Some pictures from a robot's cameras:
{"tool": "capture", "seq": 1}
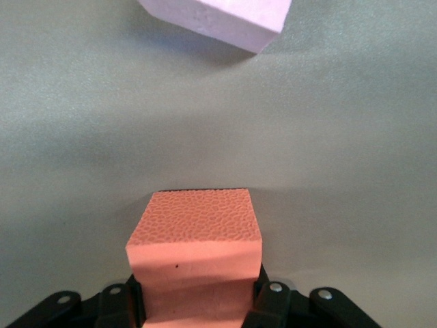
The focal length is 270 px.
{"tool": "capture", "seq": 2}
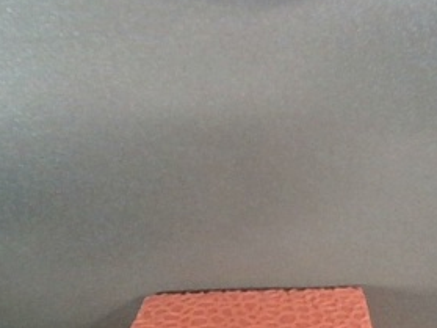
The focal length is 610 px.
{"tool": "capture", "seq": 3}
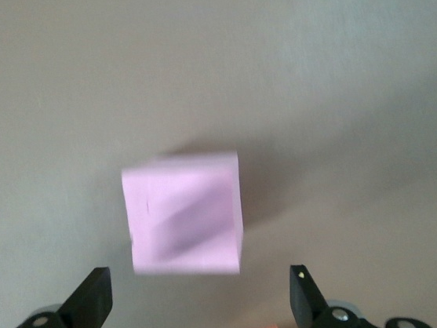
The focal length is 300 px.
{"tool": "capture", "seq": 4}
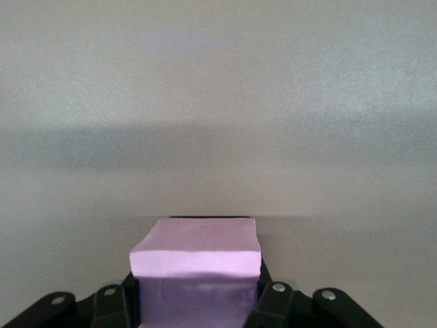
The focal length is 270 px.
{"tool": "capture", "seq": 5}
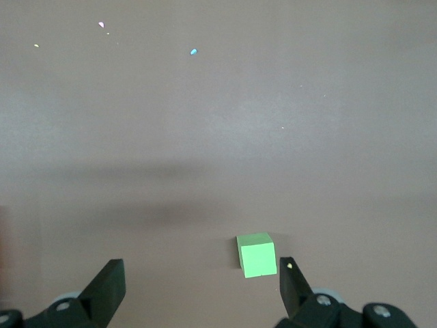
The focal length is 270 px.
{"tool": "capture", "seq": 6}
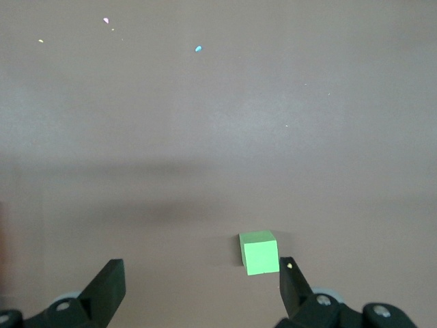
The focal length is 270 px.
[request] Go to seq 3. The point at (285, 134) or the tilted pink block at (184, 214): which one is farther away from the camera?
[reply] The point at (285, 134)
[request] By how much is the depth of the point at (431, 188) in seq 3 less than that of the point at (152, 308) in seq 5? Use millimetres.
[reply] 321 millimeters
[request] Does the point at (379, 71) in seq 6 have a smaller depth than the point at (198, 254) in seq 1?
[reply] Nope
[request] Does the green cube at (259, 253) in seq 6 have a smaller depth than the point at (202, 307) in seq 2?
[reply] Nope
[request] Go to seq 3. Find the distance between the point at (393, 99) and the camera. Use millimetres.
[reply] Around 203 millimeters
